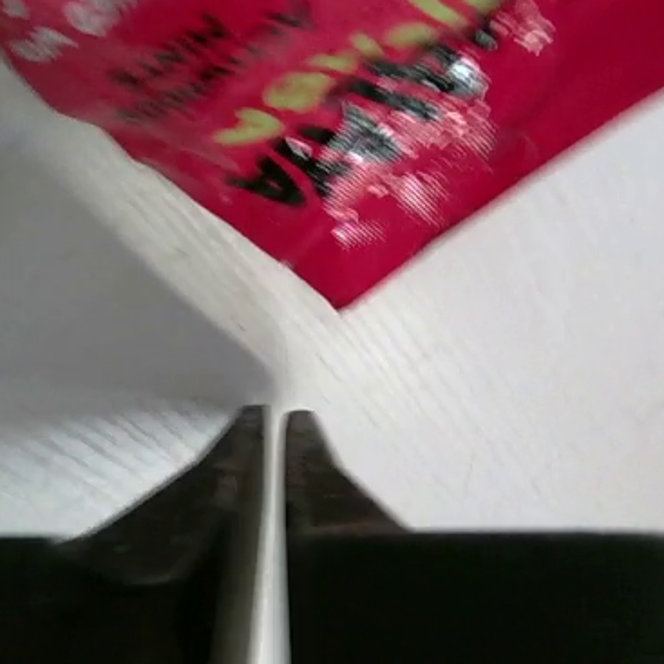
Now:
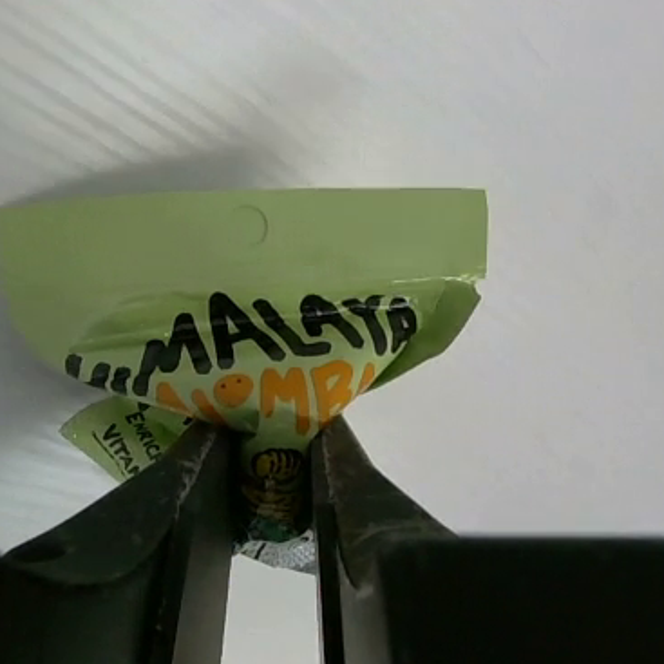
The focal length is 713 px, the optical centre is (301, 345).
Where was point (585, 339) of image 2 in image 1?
[625, 477]
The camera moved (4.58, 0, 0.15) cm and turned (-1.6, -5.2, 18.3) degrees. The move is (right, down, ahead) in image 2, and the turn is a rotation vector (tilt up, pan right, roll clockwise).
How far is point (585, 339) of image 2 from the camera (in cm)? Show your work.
Same point in image 1: (625, 477)
Lens distortion: small
Without the rotation = (625, 477) rotated by (1.6, 5.2, -18.3) degrees = (728, 339)
Shift in x = 728 − 585 = 143 px
Pixels from centre = 728 − 301 = 427 px
Depth = (focal length × move right − pixels from centre × move ahead) ÷ shift = (713 × 4.58 − 427 × 0.15) ÷ 143 = (3265.54 − 64.05) ÷ 143 = 3201.49 ÷ 143 = 22.4 cm
